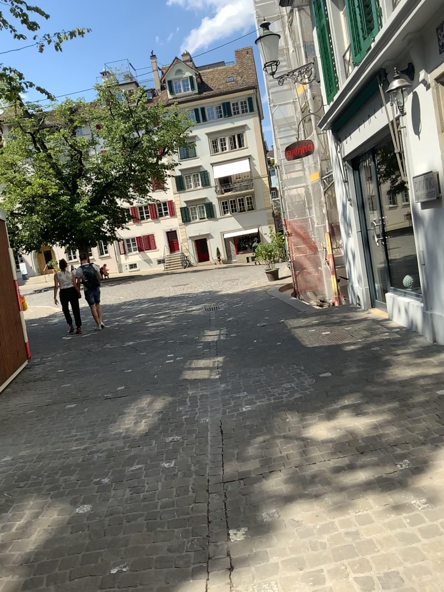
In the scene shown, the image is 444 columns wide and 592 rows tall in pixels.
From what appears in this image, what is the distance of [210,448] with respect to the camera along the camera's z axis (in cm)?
358

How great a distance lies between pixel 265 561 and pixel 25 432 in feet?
9.66

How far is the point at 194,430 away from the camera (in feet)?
13.1

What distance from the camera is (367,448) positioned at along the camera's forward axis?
307 centimetres

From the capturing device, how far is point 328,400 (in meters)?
4.08

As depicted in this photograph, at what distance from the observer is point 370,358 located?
4996mm

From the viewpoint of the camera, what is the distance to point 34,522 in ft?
9.43

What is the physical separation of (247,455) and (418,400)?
1.35 m

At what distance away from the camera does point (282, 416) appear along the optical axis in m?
3.93

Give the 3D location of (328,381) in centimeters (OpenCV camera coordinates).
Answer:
(97, 80, 455)

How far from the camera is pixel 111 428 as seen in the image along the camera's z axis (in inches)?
168

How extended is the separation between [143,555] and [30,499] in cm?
112

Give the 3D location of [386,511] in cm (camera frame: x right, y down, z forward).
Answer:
(79, 105, 238)

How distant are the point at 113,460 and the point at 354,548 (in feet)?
6.51

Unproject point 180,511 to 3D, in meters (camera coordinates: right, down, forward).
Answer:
(-0.24, 1.22, 2.77)

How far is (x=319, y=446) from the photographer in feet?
10.7
